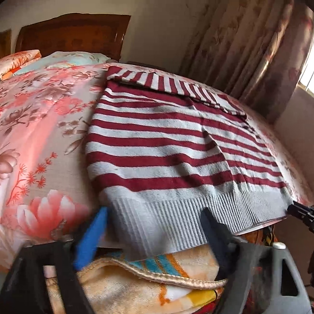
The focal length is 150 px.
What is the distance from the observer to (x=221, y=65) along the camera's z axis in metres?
0.88

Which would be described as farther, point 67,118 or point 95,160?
point 67,118

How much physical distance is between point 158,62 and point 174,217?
6.331 feet

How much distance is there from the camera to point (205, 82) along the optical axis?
109.4 cm

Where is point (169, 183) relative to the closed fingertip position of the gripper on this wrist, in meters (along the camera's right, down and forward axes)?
(0.018, -0.015, 0.032)

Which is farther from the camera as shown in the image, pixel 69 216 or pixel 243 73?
pixel 243 73

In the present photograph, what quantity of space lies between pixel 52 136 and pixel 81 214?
117mm

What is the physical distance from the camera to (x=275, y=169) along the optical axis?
26.7 cm

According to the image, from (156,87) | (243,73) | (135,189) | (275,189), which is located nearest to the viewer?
(135,189)

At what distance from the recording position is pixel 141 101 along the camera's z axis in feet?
0.85

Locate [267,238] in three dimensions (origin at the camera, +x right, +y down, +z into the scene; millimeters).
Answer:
(230, 160, 205)

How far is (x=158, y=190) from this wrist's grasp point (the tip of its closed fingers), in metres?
0.03

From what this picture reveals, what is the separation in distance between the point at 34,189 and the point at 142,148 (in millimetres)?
135

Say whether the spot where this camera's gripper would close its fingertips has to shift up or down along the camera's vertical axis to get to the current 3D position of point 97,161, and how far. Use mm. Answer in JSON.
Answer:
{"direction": "up", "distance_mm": 41}

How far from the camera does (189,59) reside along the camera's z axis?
1371mm

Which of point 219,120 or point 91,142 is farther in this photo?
point 219,120

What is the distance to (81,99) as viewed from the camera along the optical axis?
0.772 ft

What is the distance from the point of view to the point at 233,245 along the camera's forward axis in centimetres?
6.2

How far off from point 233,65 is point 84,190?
1.08 metres

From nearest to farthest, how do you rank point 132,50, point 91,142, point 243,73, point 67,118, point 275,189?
point 91,142
point 67,118
point 275,189
point 243,73
point 132,50

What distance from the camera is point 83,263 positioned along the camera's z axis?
2.22 inches

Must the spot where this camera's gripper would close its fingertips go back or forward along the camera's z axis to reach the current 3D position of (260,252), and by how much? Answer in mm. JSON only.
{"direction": "back", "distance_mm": 76}

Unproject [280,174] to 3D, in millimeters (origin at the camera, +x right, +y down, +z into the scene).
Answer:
(293, 36, 258)

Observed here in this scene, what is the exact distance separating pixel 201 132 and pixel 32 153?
256mm

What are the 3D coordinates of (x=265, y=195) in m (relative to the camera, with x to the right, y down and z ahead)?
(0.183, 0.061, 0.196)

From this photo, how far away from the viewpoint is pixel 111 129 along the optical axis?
0.19 meters

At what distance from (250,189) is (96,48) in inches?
73.05
